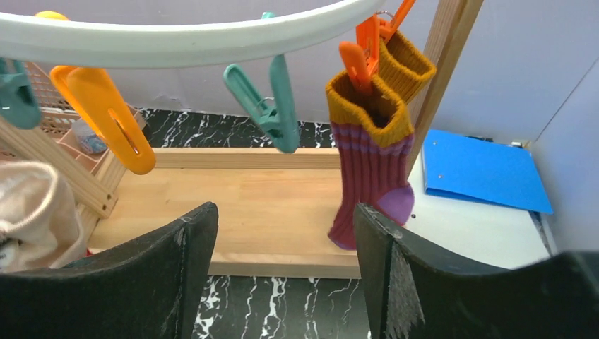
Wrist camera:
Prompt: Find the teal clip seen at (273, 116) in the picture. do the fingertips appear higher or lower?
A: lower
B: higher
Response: A

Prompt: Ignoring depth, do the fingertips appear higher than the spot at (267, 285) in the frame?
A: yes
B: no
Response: A

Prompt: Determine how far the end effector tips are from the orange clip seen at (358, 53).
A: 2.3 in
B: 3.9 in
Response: B

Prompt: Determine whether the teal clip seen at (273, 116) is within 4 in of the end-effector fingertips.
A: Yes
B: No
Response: A

